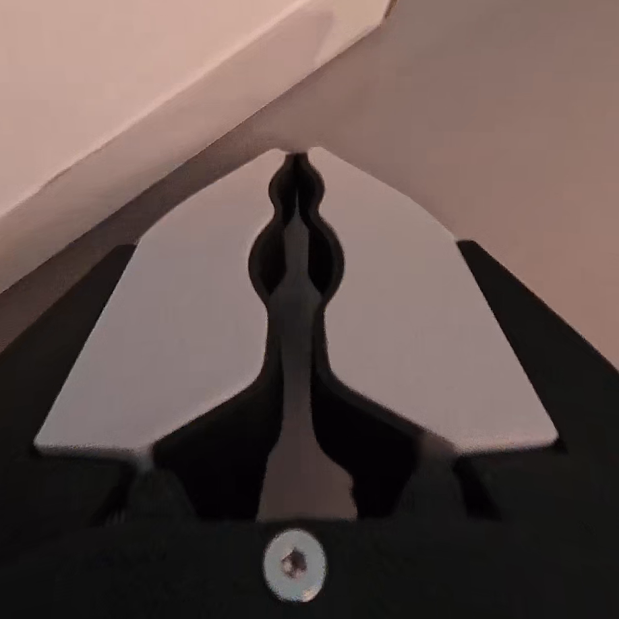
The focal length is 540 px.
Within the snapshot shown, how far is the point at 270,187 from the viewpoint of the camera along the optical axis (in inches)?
4.32

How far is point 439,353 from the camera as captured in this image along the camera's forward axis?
79 mm

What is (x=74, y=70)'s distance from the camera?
0.290ft

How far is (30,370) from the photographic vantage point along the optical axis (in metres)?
0.077

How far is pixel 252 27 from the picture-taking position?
88 mm

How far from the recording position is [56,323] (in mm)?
83
